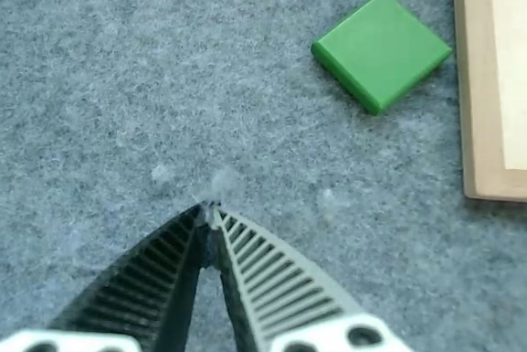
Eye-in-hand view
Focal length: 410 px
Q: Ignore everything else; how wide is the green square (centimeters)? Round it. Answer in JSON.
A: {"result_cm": 4}
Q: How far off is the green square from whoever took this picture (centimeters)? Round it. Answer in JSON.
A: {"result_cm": 15}
